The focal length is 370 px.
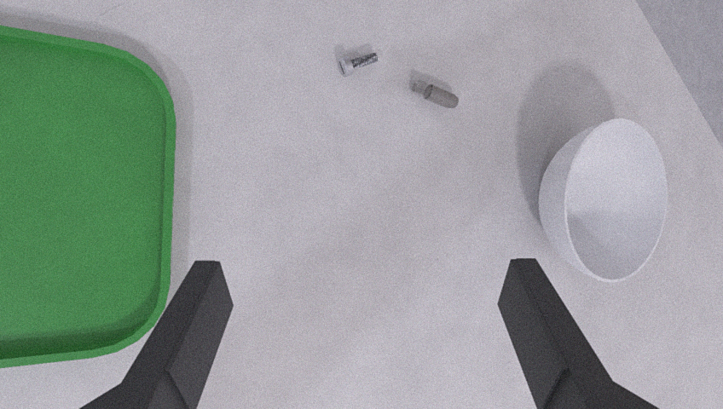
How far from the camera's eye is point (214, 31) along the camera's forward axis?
27.1cm

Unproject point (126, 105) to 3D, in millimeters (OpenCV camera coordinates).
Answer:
(-158, -67, 248)

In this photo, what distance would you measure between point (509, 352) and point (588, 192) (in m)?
0.211

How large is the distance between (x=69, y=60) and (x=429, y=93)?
0.268 m

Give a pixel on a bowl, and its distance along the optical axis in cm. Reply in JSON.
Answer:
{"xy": [605, 199], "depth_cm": 44.3}

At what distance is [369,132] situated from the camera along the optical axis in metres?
0.326

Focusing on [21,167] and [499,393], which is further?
[499,393]

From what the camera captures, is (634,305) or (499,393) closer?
(499,393)

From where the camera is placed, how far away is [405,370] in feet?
1.162

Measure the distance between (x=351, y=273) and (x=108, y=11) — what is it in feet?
0.850

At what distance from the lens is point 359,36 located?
0.317m

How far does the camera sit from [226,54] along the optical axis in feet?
0.902

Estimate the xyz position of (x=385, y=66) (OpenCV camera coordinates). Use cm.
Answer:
(2.2, -12.4, 32.9)

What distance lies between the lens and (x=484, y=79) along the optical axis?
376mm

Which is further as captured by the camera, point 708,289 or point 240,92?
point 708,289

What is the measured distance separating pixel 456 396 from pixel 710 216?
1.681ft

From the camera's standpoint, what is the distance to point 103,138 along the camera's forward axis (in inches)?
9.60

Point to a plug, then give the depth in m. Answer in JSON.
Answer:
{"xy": [435, 94], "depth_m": 0.336}

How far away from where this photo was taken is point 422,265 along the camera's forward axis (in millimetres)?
356

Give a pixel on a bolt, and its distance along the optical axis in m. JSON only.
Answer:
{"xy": [355, 63], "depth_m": 0.306}
